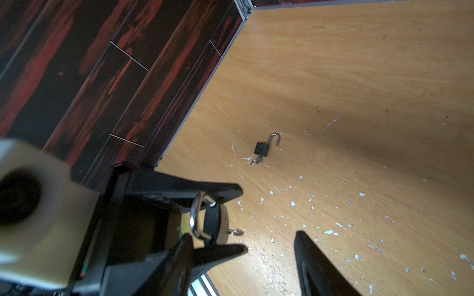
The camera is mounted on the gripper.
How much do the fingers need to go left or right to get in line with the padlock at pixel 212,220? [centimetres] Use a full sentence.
Laterally, the padlock at pixel 212,220 lies away from the gripper tips by 2.0 cm left.
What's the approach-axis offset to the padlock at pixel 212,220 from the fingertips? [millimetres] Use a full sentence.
Ignoring sideways offset, the padlock at pixel 212,220 is ahead of the fingertips along the gripper's pointing direction by 23 mm.
